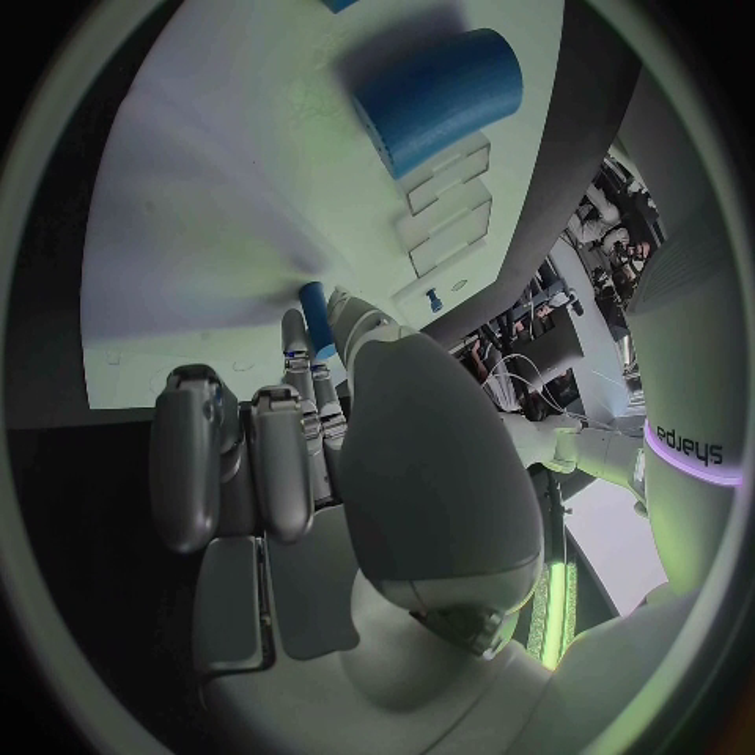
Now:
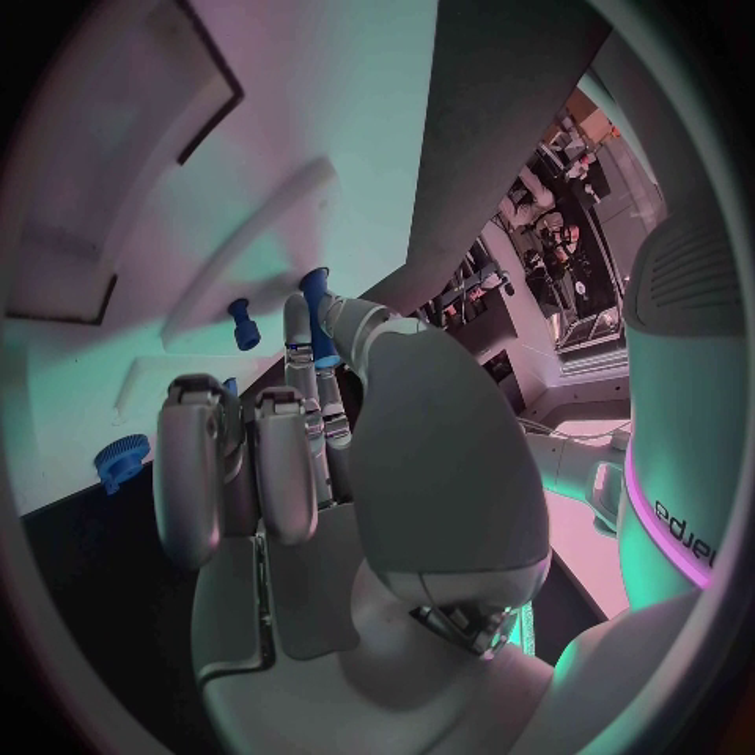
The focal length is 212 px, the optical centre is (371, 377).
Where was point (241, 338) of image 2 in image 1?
[434, 306]
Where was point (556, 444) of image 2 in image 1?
[604, 435]
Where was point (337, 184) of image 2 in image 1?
[482, 247]
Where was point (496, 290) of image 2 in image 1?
[563, 308]
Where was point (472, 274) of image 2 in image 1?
[541, 291]
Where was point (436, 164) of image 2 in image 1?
[518, 230]
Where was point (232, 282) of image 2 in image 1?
[436, 280]
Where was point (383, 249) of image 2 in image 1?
[487, 272]
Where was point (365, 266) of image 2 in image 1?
[477, 282]
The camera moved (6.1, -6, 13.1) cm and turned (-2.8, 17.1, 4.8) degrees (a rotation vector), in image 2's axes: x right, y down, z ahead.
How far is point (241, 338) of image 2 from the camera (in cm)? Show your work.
In image 1: (434, 306)
Lens distortion: too large to triangulate
Depth by eye ≈ 9.5 cm
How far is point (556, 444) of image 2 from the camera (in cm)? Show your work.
In image 1: (604, 435)
Lens distortion: too large to triangulate
Depth by eye ≈ 30.5 cm
